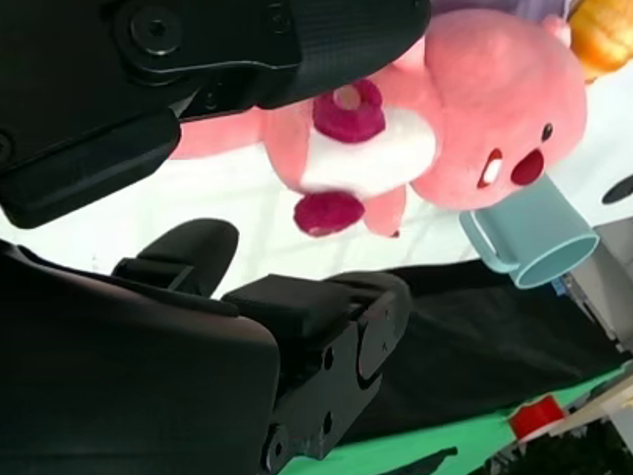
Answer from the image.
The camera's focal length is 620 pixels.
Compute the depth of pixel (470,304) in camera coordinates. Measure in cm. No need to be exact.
109

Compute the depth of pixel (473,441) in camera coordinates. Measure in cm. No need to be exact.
115

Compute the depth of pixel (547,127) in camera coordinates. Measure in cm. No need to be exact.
32

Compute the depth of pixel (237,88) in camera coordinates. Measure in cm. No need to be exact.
9

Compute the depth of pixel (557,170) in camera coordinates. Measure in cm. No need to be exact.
62

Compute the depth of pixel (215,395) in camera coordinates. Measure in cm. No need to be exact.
8

